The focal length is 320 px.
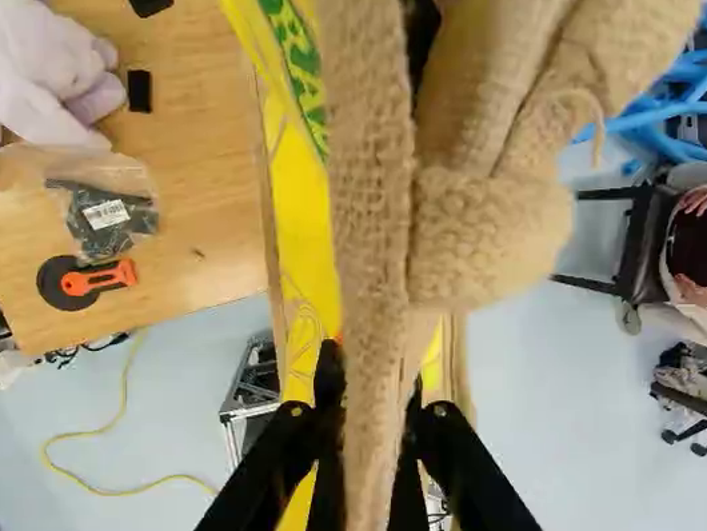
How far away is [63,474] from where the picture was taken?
1230 mm

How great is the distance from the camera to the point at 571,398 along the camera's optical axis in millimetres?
1600

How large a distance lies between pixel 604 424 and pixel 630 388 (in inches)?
9.58

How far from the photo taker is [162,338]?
3.925 ft

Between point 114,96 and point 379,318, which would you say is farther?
point 114,96

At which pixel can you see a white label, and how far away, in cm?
(104,215), 49.6 cm

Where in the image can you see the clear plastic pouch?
(127, 184)

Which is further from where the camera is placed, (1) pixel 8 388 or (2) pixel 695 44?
(2) pixel 695 44

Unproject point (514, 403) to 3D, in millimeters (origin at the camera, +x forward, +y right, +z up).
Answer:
(1535, 799, -687)

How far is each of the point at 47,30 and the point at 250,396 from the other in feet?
2.316

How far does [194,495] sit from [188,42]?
5.146 feet

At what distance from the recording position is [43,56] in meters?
0.365

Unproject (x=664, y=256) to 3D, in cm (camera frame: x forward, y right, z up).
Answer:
(102.8, 105.3, 2.9)

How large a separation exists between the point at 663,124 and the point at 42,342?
2.319 metres

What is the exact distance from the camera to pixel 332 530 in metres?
0.085

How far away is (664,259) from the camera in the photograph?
1028mm

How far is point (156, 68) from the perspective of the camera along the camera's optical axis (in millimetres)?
510

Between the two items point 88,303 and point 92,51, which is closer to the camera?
point 92,51

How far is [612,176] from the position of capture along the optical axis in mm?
1484
